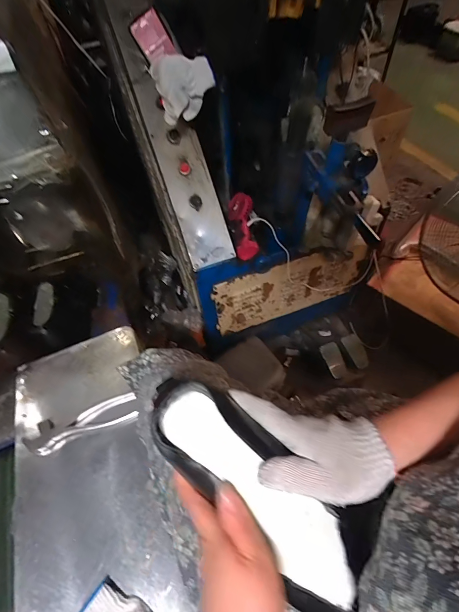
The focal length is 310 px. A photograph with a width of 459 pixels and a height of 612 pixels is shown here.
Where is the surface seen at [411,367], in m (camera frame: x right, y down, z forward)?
(0.752, 0.254, 1.303)

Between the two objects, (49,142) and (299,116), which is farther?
(299,116)

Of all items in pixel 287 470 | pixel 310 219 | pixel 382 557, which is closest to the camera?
pixel 382 557

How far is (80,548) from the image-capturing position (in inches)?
16.71

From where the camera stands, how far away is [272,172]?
1076 millimetres

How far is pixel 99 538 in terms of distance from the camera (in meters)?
0.43

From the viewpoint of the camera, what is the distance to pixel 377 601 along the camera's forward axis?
0.21 m

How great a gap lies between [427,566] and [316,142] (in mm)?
906

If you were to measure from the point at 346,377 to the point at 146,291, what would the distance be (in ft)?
2.86

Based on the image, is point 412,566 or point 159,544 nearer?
point 412,566

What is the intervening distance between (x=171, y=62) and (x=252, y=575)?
2.604 ft

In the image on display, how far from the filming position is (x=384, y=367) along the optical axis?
132.4 cm

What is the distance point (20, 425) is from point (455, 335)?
56.69 inches

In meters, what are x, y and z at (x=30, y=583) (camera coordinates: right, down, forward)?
(-0.255, 0.355, 0.403)

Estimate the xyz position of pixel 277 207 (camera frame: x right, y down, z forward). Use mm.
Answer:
(153, -314, 1006)

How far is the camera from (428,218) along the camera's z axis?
3.982 ft

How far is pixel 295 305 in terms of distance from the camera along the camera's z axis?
122.3 cm

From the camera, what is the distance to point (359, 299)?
1.43 m

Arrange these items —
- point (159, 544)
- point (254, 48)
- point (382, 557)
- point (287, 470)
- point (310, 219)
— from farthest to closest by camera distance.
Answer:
point (310, 219)
point (254, 48)
point (159, 544)
point (287, 470)
point (382, 557)

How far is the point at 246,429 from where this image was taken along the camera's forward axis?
0.973ft

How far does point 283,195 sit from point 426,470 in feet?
2.69

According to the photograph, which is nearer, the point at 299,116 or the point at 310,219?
the point at 299,116
